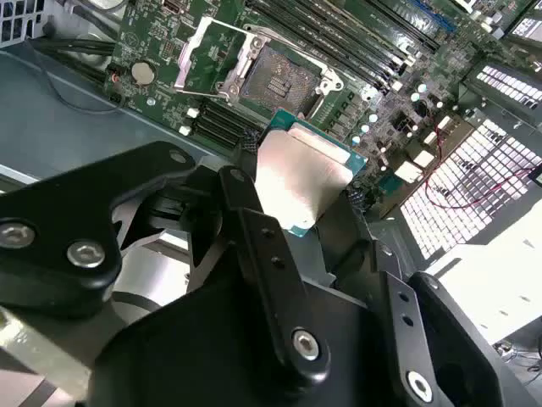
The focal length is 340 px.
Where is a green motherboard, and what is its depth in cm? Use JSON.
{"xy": [207, 68], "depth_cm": 30.3}
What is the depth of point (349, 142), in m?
0.341
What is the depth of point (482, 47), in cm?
26.6
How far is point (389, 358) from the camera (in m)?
0.071
